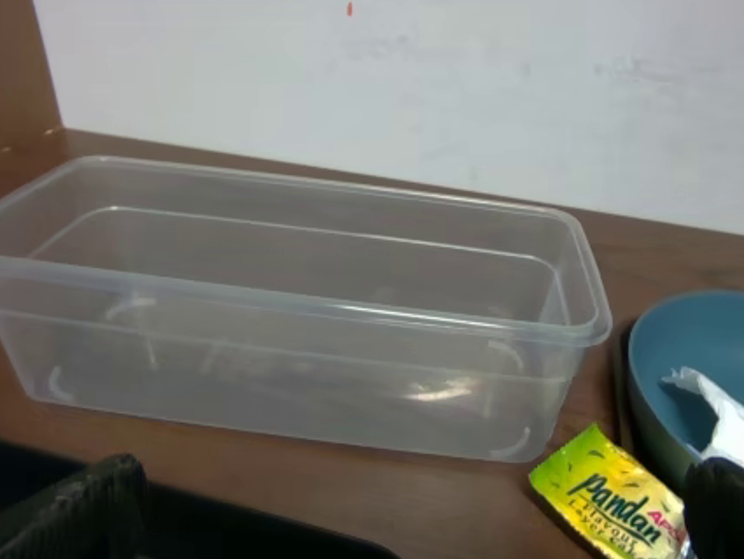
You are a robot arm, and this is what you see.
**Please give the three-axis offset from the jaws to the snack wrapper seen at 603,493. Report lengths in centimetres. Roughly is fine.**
right by 9, then down by 13, then forward by 13

